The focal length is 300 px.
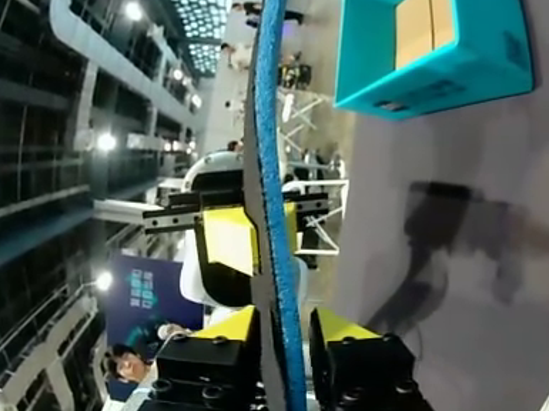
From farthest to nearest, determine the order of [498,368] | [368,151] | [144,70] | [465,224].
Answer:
1. [144,70]
2. [368,151]
3. [465,224]
4. [498,368]

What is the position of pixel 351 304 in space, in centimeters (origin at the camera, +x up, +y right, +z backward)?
(-25.9, 19.8, -73.5)

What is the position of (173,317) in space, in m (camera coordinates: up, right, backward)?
(-0.687, -0.624, -1.682)

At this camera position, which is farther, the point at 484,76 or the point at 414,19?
the point at 414,19

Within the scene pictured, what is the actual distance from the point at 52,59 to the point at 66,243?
12.736 feet

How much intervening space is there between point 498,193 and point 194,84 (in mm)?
7942

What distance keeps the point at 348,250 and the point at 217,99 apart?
264.63 inches

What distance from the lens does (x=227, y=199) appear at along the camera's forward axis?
205 mm

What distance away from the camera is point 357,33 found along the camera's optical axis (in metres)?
0.554

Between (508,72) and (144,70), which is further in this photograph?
(144,70)

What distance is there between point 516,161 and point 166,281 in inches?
71.21

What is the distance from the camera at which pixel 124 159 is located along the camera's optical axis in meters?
6.945

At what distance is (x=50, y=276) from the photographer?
16.294ft

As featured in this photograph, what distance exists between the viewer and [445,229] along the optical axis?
415 millimetres

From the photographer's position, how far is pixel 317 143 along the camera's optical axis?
3784 mm

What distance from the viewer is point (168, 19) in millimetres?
6520

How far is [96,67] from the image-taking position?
5225mm
